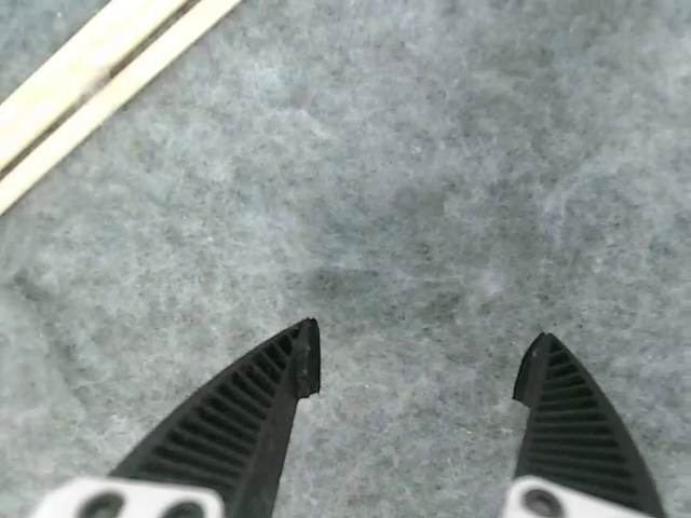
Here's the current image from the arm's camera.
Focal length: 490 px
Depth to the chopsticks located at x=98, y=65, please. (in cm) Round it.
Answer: 13
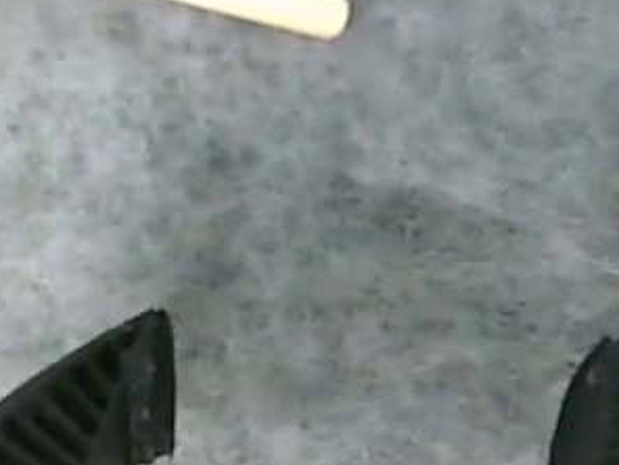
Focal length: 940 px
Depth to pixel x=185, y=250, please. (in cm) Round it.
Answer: 12
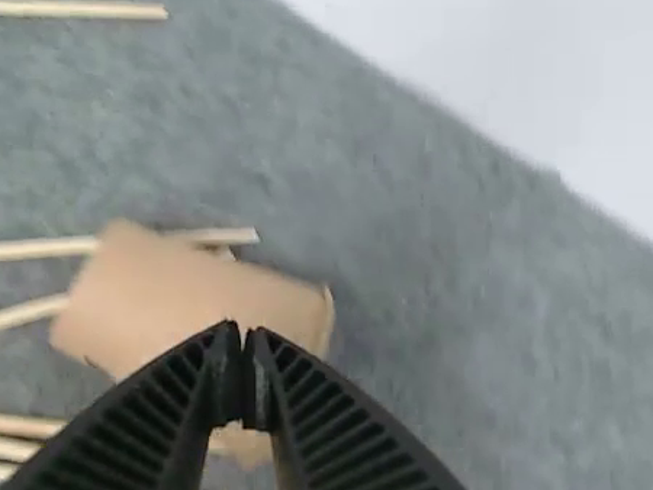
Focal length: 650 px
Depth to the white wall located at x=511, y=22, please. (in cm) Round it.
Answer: 31
